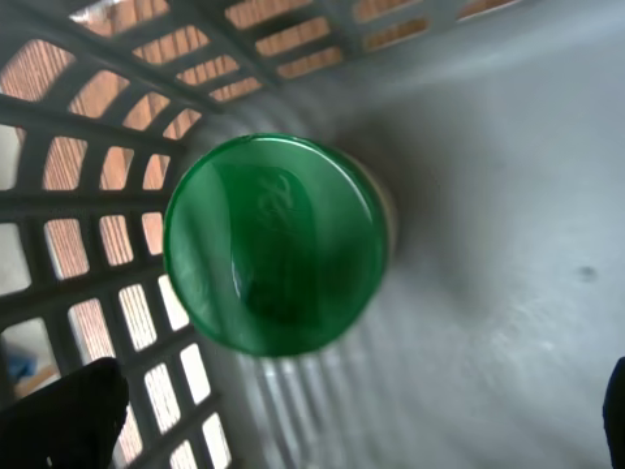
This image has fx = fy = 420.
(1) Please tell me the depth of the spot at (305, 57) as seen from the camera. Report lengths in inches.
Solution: 6.5
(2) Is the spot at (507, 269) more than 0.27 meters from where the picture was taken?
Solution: no
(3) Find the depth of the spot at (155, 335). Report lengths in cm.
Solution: 18.2
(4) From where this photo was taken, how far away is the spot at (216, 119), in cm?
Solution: 20.0
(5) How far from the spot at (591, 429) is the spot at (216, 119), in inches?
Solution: 7.1
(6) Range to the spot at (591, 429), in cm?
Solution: 7.9
